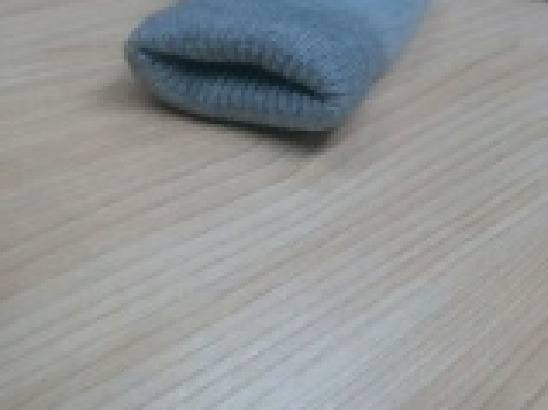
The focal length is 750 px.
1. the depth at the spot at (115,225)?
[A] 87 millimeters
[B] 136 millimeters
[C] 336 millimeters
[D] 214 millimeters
[D]
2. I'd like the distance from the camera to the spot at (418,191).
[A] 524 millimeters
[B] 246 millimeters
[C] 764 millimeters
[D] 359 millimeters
[B]
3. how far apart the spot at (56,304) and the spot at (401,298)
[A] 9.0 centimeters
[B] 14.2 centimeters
[A]
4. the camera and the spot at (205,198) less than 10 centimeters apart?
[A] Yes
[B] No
[B]
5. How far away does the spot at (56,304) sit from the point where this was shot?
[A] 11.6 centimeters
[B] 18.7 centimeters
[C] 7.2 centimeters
[B]
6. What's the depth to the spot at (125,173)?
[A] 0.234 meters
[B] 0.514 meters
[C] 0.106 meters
[A]
